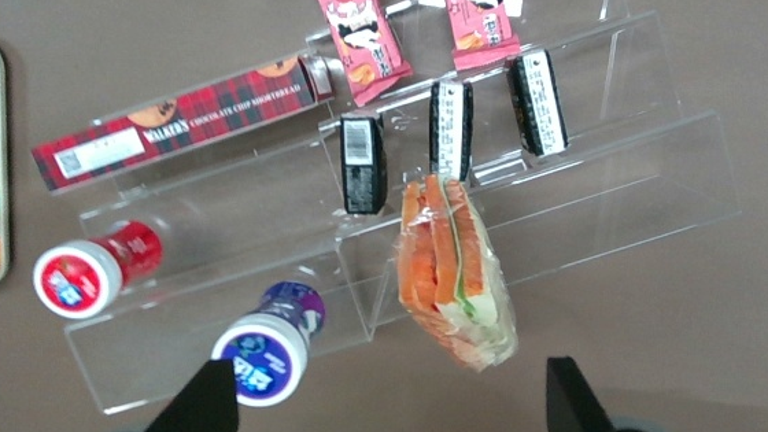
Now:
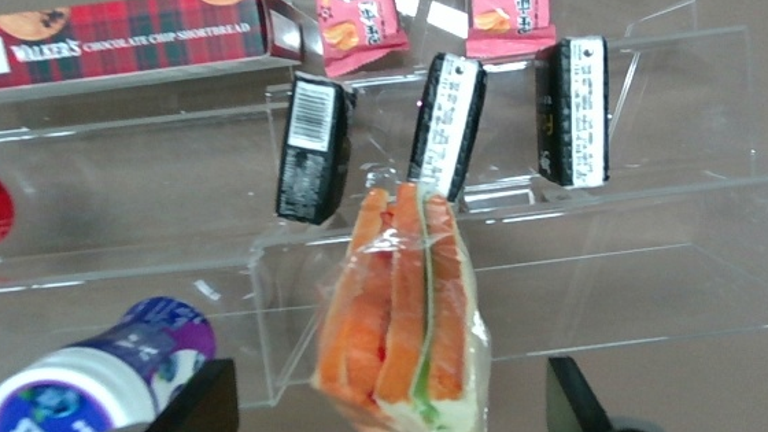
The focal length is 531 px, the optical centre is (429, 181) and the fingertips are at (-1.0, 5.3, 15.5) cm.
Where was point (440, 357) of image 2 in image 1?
[468, 274]
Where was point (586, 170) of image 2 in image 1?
[551, 142]
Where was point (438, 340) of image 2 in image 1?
[465, 266]
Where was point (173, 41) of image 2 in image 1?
[250, 107]
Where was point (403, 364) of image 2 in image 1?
[448, 282]
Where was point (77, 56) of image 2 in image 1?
[187, 131]
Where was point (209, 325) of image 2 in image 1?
[318, 295]
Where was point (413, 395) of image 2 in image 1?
[456, 297]
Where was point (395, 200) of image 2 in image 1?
[425, 188]
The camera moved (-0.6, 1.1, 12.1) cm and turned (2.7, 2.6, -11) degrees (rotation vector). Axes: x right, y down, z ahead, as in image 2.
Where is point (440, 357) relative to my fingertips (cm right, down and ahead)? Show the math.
In image 1: (468, 274)
Lens distortion: small
Without the rotation = (468, 274) rotated by (-2.7, -2.6, 11) degrees = (423, 303)
Shift in y = 303 − 357 = -54 px
Pixels from centre = 303 − 181 = 122 px
Depth = (focal length × move down − pixels from centre × move ahead) / shift = (531 × 1.1 − 122 × 12.1) / (-54) = (584.1 − 1476.2) / (-54) = -892.1 / (-54) = 16.5 cm
Right of the camera = (x − centre x) × depth / focal length = (440 − 429) × 16.5 / 531 = 0.3 cm
Down from the camera = (y − centre y) × depth / focal length = (357 − 181) × 16.5 / 531 = 5.5 cm
From the fingertips = (right, down, depth) − fingertips = (0.3, 5.5, 16.5) − (-1.0, 5.3, 15.5) = (1.3, 0.2, 1.0) cm
Between the fingers? maybe
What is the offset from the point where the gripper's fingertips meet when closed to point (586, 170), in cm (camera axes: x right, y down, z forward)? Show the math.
In image 1: (551, 142)
Lens distortion: small
Without the rotation = (551, 142) rotated by (-2.7, -2.6, 11) degrees = (529, 189)
Shift in x = 529 − 586 = -57 px
Pixels from centre = 529 − 429 = 100 px
Depth = (focal length × move right − pixels from centre × move ahead) / shift = (531 × (-0.6) − 100 × 12.1) / (-57) = (-318.6 − 1210) / (-57) = -1528.6 / (-57) = 26.8 cm
Right of the camera = (x − centre x) × depth / focal length = (586 − 429) × 26.8 / 531 = 7.9 cm
Down from the camera = (y − centre y) × depth / focal length = (170 − 181) × 26.8 / 531 = -0.6 cm
From the fingertips = (right, down, depth) − fingertips = (7.9, -0.6, 26.8) − (-1.0, 5.3, 15.5) = (8.9, -5.9, 11.3) cm
Between the fingers? no
